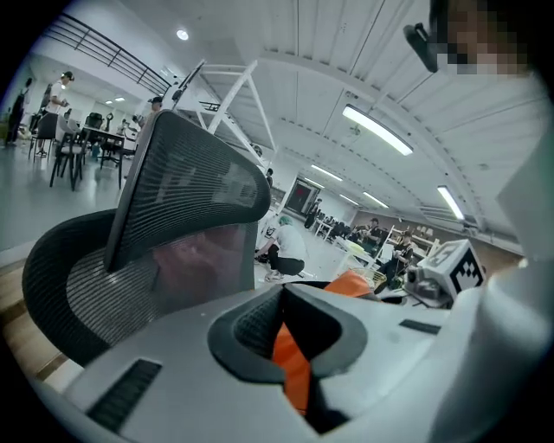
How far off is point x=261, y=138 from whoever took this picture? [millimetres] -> 2147 millimetres or so.
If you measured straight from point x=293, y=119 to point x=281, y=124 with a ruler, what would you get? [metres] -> About 0.349 metres, straight-line.
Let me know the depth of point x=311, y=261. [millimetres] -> The depth is 2932 millimetres.
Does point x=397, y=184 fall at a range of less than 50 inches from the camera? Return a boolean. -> false
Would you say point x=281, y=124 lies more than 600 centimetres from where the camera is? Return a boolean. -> false
